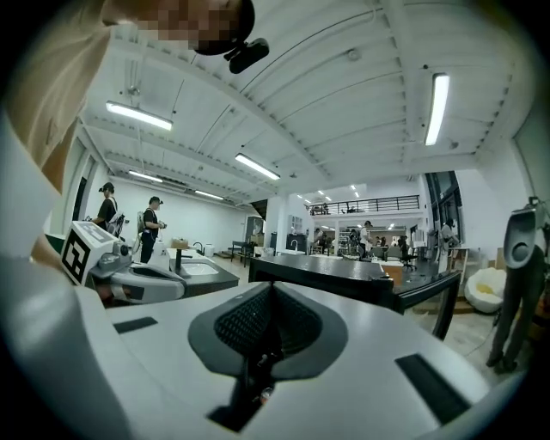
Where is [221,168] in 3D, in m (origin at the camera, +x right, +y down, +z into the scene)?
(-1.443, -1.308, 3.187)

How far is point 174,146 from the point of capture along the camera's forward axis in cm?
224.2

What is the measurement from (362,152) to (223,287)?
315.0 cm

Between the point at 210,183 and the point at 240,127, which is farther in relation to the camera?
the point at 210,183

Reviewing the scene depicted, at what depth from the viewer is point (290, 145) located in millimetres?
2069

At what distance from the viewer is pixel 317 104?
1.388 metres

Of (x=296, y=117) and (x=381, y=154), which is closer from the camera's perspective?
(x=296, y=117)

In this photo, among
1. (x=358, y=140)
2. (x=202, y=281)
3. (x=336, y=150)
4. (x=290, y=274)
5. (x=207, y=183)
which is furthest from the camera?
(x=207, y=183)

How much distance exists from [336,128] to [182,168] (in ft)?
13.897

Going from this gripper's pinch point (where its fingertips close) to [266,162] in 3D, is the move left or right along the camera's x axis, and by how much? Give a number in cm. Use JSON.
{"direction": "left", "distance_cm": 20.2}

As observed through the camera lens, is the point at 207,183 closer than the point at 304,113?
No

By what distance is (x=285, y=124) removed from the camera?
182.7cm

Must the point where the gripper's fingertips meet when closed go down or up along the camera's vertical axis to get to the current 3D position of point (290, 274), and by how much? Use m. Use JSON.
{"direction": "down", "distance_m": 0.089}

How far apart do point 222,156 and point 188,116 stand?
130.0 cm

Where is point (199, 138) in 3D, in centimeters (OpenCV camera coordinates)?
(-155.0, -162.4, 219.1)

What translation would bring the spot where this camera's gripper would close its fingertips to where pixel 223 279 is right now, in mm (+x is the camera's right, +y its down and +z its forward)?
(-423, 458, 854)

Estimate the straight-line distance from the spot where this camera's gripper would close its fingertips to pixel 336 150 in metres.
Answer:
2.890

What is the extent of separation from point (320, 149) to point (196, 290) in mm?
2880

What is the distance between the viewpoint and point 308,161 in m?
2.476

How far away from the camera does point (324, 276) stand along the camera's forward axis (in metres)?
0.253

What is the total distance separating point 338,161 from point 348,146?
0.542 meters

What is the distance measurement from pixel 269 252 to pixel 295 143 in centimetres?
309.0

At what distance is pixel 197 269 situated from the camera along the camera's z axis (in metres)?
1.098

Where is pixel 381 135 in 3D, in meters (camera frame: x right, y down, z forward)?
(1.833, -1.417, 1.614)

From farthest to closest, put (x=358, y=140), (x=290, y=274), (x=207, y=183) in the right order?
(x=207, y=183), (x=358, y=140), (x=290, y=274)

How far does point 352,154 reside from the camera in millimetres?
2299

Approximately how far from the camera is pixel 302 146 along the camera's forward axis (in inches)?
90.25
